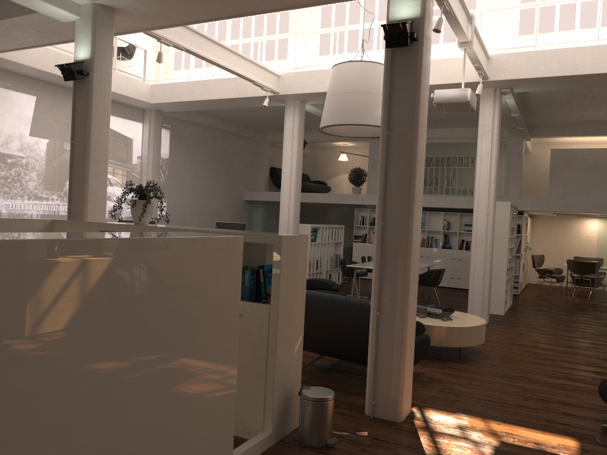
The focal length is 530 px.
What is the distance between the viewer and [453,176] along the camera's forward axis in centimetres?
1785

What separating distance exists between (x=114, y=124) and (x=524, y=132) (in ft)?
38.6

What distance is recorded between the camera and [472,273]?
1126 cm

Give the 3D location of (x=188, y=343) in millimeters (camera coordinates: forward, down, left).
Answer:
(3630, 804, 792)

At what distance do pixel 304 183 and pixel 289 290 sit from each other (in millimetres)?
16592

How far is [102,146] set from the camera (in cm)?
776

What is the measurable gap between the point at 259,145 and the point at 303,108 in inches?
310

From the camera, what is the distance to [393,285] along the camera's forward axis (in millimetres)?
5490

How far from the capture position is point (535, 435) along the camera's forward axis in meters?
5.33

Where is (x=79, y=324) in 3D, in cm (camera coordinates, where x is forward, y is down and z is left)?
(280, 52, 119)

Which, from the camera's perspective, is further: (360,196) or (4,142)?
(360,196)

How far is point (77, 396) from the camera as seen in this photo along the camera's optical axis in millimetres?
2813

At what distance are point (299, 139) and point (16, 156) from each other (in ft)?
21.6

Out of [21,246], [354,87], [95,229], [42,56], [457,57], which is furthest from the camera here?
[42,56]

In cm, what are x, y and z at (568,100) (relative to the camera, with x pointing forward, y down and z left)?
(1306, -316, -659)

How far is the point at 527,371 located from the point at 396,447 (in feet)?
12.1

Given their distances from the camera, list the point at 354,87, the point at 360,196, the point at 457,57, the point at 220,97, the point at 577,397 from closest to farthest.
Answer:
1. the point at 577,397
2. the point at 354,87
3. the point at 457,57
4. the point at 220,97
5. the point at 360,196

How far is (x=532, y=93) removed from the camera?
41.2 feet

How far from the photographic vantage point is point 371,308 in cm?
563

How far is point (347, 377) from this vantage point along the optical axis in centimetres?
694

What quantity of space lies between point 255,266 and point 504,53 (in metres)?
7.80

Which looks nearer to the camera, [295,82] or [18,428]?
[18,428]

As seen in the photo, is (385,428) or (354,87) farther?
(354,87)
